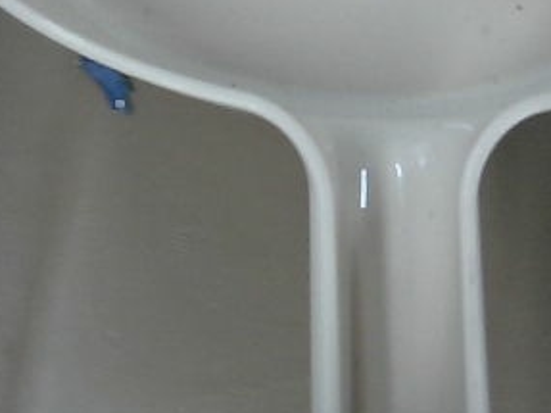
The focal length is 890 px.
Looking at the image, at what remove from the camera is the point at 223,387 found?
13.09 inches

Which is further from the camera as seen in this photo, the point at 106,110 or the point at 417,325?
the point at 106,110

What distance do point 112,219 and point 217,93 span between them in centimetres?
16.2

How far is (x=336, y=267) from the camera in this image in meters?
0.158

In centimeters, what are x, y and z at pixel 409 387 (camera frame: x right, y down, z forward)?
(2.3, 3.1, 15.5)

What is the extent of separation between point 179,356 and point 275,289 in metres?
0.043

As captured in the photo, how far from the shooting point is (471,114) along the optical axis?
0.168 m

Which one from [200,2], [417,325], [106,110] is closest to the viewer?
[417,325]

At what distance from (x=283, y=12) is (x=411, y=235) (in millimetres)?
84

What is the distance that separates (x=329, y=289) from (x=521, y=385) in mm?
203

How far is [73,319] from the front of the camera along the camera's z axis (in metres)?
0.330

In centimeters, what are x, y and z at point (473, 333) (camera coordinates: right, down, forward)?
(3.4, 2.2, 15.1)

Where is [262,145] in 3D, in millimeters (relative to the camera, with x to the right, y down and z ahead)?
(-5, -23, 329)

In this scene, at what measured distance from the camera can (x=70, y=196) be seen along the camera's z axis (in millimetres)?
328

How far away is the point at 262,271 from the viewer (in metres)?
0.331

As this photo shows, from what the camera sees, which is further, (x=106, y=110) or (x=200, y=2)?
(x=106, y=110)

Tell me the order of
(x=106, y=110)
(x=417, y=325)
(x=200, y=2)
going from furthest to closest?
(x=106, y=110), (x=200, y=2), (x=417, y=325)

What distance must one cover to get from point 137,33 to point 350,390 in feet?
0.354

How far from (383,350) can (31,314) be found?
0.664ft

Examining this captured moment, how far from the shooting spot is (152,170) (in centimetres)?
32.8

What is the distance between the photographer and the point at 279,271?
1.087ft

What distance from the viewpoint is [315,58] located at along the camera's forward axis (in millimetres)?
220
